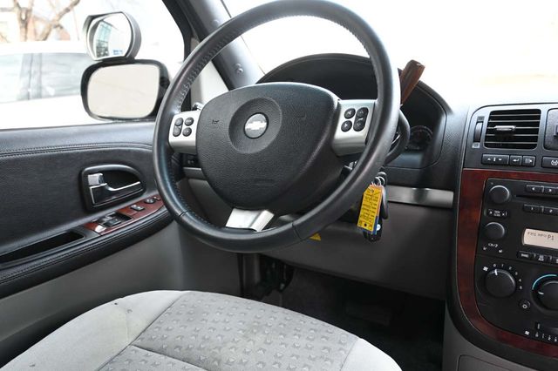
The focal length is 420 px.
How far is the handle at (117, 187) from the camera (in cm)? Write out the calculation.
Opposite edges: (81, 192), (139, 174)
Real size ≈ 12.0 cm
Size in the image = √((139 - 81)² + (192 - 174)²) = 61 px
Distance = focal length × real size / size in the image = 420 × 12.0 / 61 = 82.6 cm
